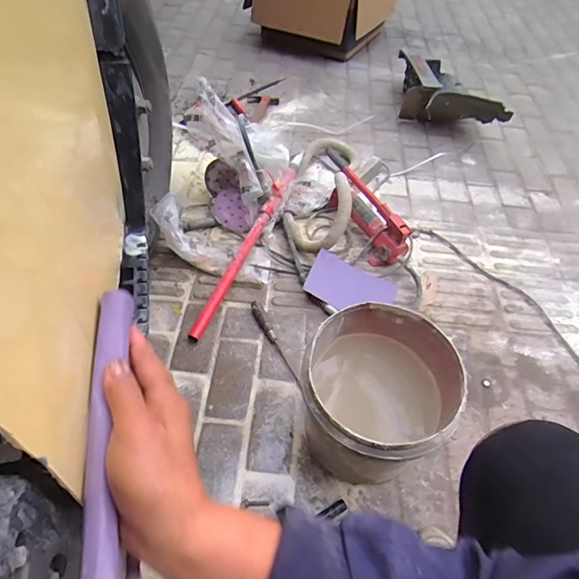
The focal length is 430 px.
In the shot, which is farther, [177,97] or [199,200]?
[177,97]

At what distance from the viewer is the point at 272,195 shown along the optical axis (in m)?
1.24

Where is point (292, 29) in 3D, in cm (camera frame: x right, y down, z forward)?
(1.4, -121.3, 201.1)

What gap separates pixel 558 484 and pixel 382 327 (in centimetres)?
48.9

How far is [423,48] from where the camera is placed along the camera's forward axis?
225.5 centimetres

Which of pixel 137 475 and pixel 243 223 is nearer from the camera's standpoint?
pixel 137 475

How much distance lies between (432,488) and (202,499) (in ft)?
2.14

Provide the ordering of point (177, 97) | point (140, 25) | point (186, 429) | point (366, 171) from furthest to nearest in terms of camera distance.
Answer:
point (177, 97)
point (366, 171)
point (140, 25)
point (186, 429)

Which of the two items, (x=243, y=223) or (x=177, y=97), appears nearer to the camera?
(x=243, y=223)

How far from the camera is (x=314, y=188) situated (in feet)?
4.35

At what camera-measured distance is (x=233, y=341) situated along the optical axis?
1.02 meters

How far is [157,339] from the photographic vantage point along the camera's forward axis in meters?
1.01

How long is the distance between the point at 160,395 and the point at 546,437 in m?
0.35

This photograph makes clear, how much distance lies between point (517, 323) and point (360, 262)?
42.1cm

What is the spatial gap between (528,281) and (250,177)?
2.667ft

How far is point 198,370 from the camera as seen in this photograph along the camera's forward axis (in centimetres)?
96.3

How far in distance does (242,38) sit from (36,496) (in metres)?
2.31

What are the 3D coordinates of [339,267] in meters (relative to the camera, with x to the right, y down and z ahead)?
(0.131, -0.058, 1.141)

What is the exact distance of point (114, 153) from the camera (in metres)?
0.52

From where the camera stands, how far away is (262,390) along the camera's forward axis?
37.06 inches

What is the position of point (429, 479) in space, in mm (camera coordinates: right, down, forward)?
(270, 367, 833)

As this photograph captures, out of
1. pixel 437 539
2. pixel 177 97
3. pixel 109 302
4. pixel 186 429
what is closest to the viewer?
pixel 186 429

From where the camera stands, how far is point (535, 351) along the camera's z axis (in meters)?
1.03
